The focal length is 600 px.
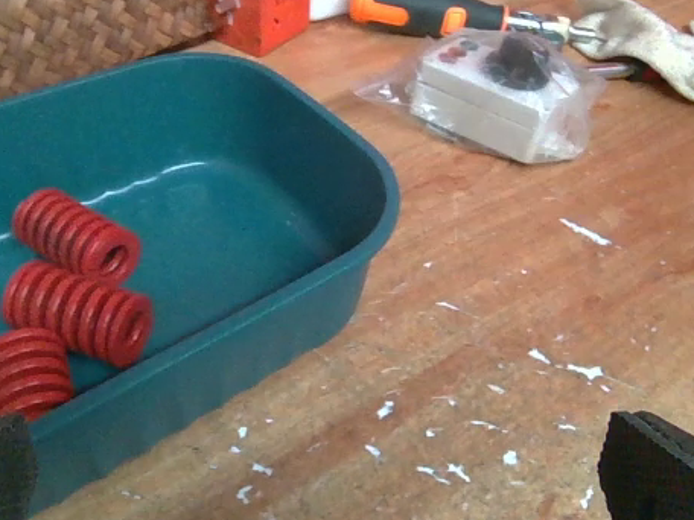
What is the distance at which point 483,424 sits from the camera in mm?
237

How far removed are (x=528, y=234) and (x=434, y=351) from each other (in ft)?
0.31

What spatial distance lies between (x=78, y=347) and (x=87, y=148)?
106 mm

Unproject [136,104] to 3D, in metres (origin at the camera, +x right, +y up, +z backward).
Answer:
(-0.104, 0.077, -0.284)

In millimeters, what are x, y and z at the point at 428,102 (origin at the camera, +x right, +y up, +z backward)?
(48, 94, -355)

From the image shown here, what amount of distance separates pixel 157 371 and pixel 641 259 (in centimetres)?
24.9

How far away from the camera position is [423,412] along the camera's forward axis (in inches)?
9.38

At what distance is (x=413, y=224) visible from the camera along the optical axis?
31.2 centimetres

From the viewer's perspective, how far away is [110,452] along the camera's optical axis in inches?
7.52

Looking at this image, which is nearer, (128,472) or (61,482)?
(61,482)

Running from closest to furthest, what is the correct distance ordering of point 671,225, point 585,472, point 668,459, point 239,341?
point 668,459, point 239,341, point 585,472, point 671,225

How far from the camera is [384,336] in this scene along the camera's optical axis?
0.26 m

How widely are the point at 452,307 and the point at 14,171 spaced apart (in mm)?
211

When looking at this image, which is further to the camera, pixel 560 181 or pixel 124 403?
pixel 560 181

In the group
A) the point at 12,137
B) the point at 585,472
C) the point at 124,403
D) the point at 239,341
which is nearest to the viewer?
the point at 124,403

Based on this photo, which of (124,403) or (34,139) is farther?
(34,139)

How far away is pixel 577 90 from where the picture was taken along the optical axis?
0.35 meters

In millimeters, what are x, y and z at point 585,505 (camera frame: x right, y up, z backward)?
(84, -87, -219)

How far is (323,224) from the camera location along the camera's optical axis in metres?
0.28

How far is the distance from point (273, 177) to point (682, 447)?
249 millimetres

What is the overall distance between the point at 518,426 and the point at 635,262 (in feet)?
0.40

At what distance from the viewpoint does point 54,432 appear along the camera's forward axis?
154 millimetres

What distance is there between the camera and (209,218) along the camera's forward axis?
29.6 centimetres
